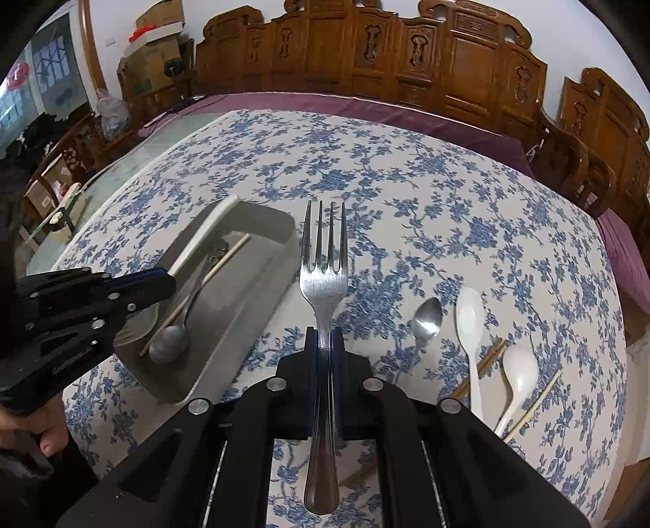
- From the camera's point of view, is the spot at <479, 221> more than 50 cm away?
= no
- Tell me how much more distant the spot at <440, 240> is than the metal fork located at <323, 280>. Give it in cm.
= 15
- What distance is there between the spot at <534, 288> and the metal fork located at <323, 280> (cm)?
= 29
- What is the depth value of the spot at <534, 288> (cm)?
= 24
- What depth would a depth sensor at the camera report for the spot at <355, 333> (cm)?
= 23
